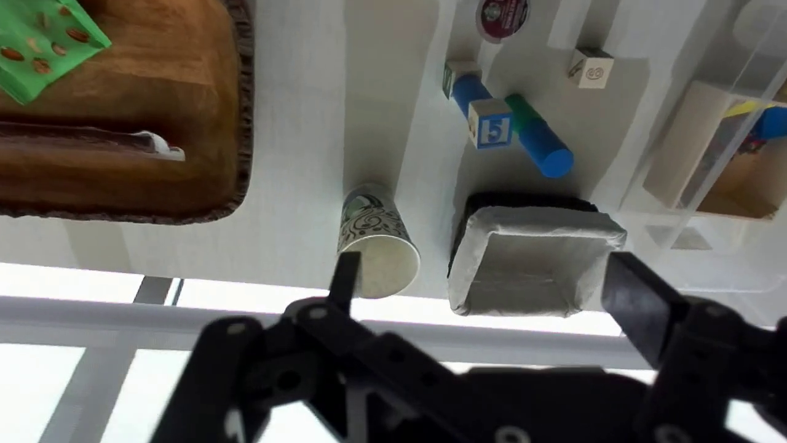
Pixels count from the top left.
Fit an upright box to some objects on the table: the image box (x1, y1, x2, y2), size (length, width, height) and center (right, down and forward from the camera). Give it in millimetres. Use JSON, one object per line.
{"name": "wooden letter block", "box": [443, 61, 482, 100], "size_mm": [40, 23, 29], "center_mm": [61, -145, 440]}
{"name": "wooden letter block", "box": [568, 48, 614, 89], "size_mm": [31, 30, 29], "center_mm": [196, -156, 453]}

